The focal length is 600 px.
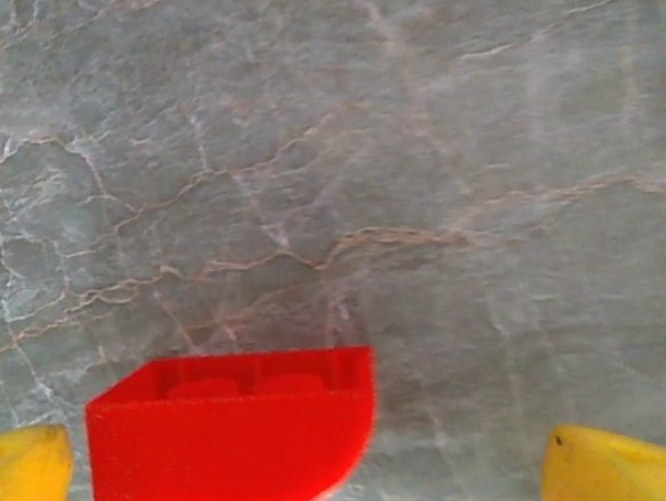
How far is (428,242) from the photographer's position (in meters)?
0.122

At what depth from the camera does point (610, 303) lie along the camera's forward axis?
4.75 inches

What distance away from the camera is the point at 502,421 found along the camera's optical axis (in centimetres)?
12.3

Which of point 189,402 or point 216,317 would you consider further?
point 216,317

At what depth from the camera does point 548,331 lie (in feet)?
0.399

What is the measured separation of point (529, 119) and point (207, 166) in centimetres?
6.6

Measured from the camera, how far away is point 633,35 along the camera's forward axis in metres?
0.118

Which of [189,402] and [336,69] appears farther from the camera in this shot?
[336,69]

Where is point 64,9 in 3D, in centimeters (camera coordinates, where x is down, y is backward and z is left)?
(-5.2, -12.4, 5.8)

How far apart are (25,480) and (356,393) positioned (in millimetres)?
48

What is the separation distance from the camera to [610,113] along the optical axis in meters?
0.119

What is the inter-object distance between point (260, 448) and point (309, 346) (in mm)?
33

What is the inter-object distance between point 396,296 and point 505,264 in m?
0.023

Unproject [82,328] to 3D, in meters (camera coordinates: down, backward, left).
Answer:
(0.017, -0.127, 0.054)

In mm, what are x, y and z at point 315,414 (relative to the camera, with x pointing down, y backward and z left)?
(25, -93, 3)

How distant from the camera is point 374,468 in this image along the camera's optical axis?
125mm

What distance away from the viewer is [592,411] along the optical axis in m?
0.122

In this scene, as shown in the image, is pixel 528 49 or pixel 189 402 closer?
pixel 189 402

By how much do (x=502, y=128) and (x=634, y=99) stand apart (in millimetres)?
26

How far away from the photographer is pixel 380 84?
12.1 cm
